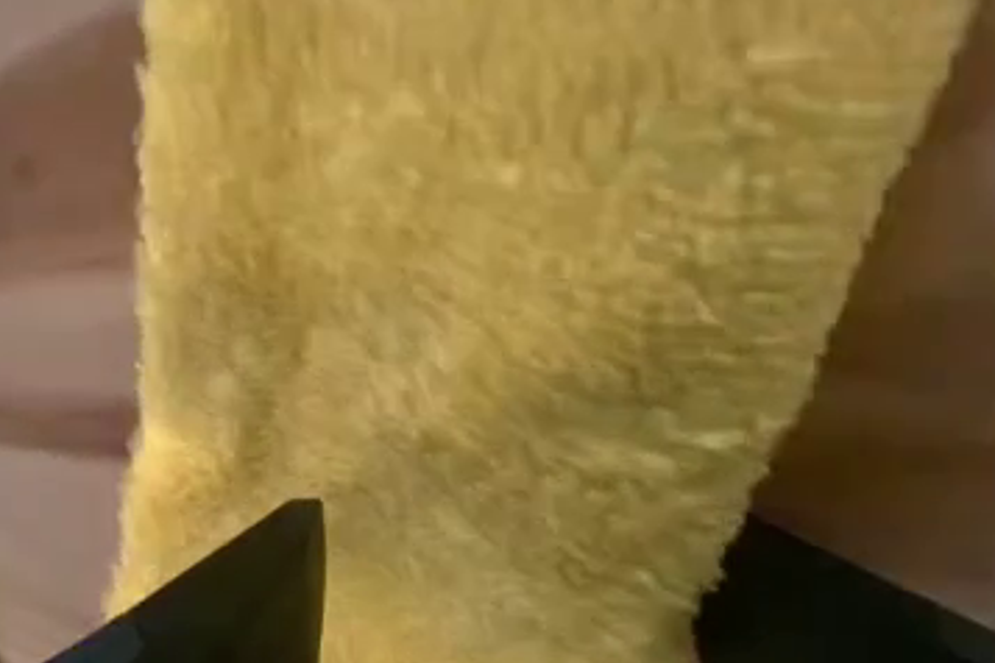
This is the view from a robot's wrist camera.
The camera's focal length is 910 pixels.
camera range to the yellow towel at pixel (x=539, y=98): 0.089 m
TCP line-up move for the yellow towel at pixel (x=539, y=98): Right by 0.000 m, up by 0.051 m
